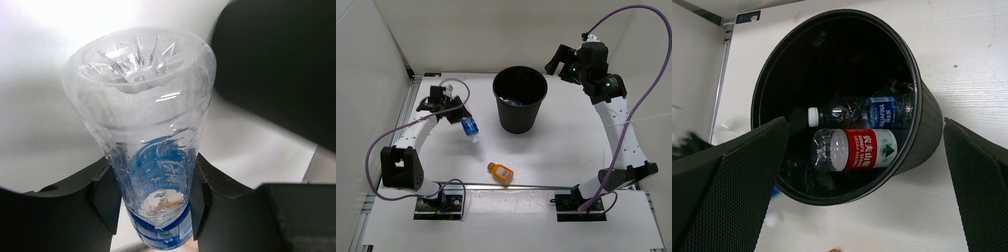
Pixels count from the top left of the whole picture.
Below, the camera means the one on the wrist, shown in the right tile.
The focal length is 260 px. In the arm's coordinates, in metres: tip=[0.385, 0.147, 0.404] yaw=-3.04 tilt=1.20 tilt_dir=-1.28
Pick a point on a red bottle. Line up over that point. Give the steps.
Red bottle: pixel (855, 149)
Going straight down, the gripper lands at: (962, 154)
Gap right in the picture ~ -0.124 m
Gap up in the picture ~ 0.000 m
Picture right, in the arm's axes = (cos(yaw), sin(yaw)) = (cos(-3.04), sin(-3.04)) = (-0.995, -0.101)
Picture up, in the arm's axes = (-sin(yaw), cos(yaw)) = (0.101, -0.995)
Move = gap right * picture right + gap up * picture up = -0.124 * (-0.995, -0.101) + 0.000 * (0.101, -0.995) = (0.123, 0.013) m
Target = tip + move = (0.385, 0.147) + (0.123, 0.013) = (0.508, 0.160) m
Distance to move = sqrt(0.123**2 + 0.013**2) = 0.124 m
Lined up to begin with (within 0.02 m)? 0.124 >= 0.02, so no
